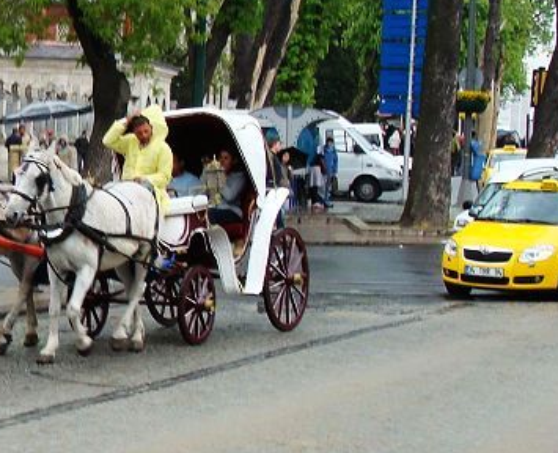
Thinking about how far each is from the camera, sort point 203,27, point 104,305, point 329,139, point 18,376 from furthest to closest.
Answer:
point 329,139, point 203,27, point 104,305, point 18,376

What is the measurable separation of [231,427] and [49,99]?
2258 inches

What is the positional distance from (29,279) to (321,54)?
169ft

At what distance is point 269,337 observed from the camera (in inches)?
740

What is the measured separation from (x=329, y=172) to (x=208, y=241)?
2999 cm

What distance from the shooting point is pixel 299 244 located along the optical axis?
769 inches

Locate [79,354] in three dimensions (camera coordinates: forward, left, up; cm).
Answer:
(1651, 174, -112)

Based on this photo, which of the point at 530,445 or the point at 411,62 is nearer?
the point at 530,445

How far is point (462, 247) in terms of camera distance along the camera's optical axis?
2485cm

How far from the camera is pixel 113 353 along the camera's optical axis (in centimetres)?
1688

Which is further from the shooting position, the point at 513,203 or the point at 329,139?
the point at 329,139

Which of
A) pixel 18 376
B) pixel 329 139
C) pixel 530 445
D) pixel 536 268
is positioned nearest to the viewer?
pixel 530 445

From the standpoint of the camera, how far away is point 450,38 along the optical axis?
3671 centimetres

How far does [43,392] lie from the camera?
14160 millimetres

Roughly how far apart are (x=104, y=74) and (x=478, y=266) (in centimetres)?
1334

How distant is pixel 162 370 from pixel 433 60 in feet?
71.4

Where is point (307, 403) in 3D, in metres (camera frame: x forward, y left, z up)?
(14.12, -0.21, -1.32)

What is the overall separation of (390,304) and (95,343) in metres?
6.73

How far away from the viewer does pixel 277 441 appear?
12.2m

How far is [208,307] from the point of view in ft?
58.8

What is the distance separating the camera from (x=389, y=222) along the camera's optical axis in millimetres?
41166

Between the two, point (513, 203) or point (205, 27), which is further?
point (205, 27)

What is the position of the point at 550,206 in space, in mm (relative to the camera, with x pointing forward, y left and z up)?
(26072, -3689, 263)
